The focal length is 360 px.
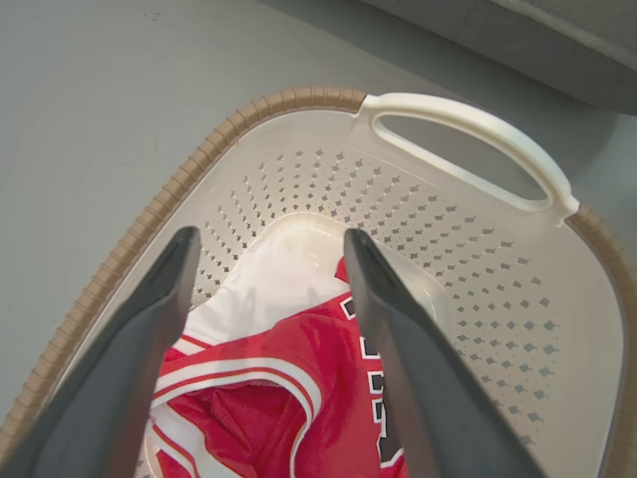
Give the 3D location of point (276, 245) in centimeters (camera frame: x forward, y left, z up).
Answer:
(30.7, 3.5, -0.6)

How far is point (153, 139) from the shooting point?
33.3 centimetres

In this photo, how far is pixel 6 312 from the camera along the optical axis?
0.921ft

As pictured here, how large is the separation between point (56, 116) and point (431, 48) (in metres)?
0.40

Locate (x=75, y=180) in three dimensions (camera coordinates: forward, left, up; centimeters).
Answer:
(31.4, 23.3, 5.6)

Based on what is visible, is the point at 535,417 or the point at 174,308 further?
the point at 535,417

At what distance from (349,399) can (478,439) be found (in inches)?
7.46

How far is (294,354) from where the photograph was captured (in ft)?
0.79

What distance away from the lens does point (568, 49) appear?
0.923 ft

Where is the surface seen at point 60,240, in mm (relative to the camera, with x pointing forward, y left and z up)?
(299, 236, -2)

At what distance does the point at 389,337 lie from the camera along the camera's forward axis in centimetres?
7.9

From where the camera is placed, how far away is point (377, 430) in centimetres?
23.2

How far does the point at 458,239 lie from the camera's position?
255 millimetres

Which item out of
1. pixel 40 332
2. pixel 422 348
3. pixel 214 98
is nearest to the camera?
pixel 422 348

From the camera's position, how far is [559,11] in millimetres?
256

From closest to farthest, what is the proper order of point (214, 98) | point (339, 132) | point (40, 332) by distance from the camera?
1. point (339, 132)
2. point (40, 332)
3. point (214, 98)

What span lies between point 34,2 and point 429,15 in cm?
43.3

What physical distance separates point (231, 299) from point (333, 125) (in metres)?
0.15

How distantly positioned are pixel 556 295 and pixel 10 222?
0.43 metres

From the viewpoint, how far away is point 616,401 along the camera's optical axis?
7.24 inches

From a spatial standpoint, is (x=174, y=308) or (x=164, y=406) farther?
(x=164, y=406)

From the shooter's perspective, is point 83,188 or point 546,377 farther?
point 83,188

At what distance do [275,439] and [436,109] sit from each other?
0.21 meters
